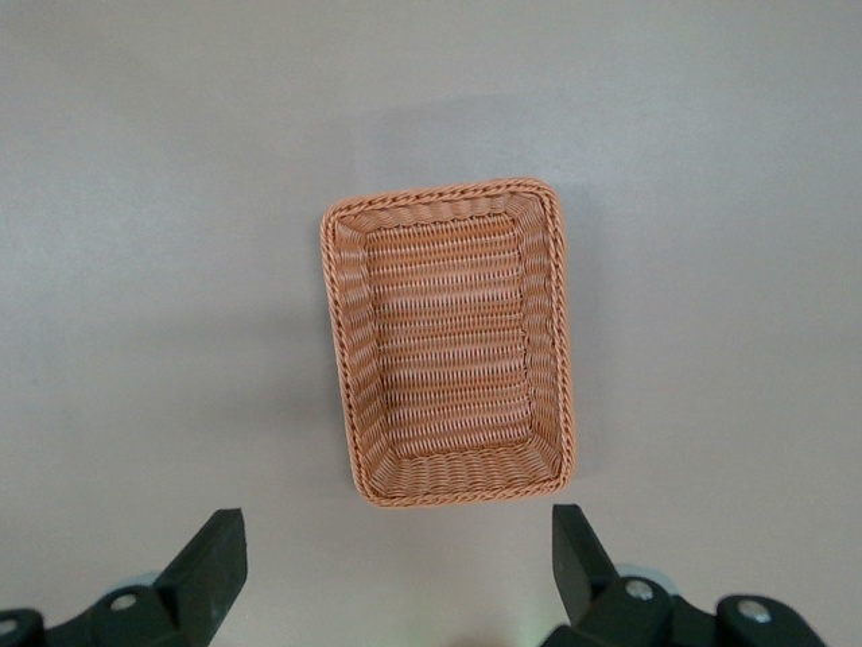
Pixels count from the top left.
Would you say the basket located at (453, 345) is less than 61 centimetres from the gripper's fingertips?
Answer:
Yes
